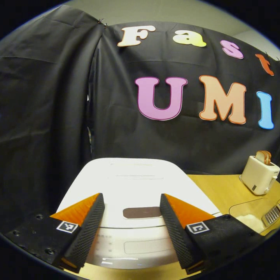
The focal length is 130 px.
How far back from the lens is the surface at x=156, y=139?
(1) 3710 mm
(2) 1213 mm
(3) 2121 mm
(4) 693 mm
4
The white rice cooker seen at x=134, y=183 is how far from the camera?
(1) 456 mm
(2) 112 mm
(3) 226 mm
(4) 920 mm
3
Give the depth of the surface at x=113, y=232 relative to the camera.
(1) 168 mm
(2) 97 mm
2
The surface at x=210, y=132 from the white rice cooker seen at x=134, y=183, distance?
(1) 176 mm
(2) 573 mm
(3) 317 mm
2
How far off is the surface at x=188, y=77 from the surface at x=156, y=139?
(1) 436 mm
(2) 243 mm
1
